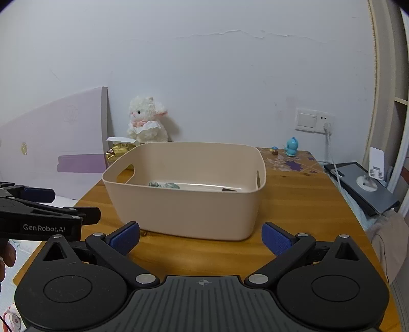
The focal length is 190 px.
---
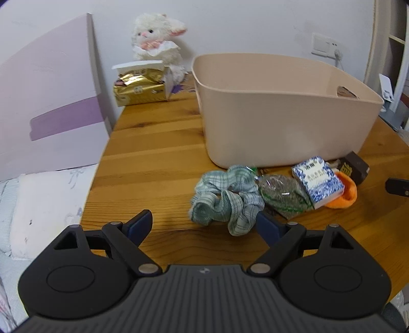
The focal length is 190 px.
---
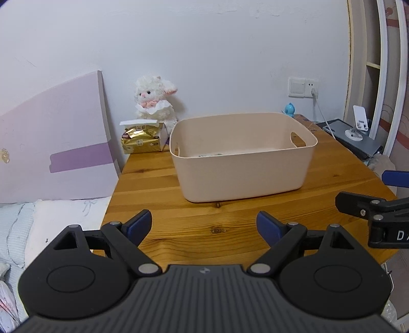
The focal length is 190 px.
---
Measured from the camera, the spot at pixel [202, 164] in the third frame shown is 0.32 meters away.
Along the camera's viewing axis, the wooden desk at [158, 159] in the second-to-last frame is 0.29 meters out.
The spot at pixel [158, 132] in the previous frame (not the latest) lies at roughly 0.34 meters from the camera.
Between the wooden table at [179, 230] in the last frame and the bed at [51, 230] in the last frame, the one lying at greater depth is the bed.
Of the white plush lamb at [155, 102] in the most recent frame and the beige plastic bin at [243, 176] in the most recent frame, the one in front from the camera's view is the beige plastic bin.
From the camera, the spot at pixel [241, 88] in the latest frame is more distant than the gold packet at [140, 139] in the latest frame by 0.16 meters.
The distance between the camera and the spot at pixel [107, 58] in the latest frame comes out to 0.60 meters.
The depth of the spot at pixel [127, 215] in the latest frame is 0.38 meters.
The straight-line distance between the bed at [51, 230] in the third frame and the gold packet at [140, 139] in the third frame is 0.62 meters.
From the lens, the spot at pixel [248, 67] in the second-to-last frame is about 0.33 meters away.
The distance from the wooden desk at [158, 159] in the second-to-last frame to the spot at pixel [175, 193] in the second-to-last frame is 0.07 meters.
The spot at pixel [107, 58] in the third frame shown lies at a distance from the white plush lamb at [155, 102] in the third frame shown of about 0.30 meters.
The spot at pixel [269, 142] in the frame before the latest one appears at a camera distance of 0.22 meters.
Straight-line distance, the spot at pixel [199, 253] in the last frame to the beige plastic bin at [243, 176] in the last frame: 0.16 meters.
